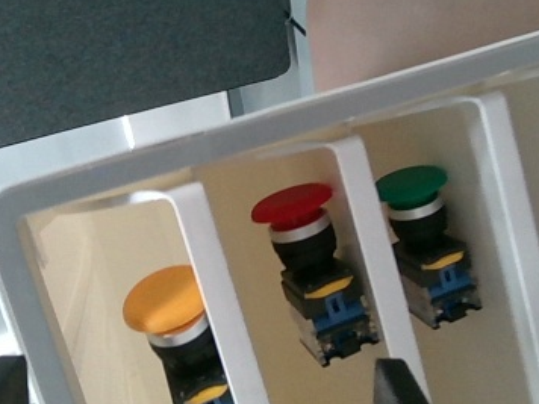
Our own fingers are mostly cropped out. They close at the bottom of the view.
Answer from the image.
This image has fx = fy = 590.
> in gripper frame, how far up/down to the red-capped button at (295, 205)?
Up by 37 mm.
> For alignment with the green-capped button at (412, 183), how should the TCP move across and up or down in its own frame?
Right by 99 mm / up by 42 mm.
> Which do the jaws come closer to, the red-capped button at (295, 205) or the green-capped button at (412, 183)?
The red-capped button.
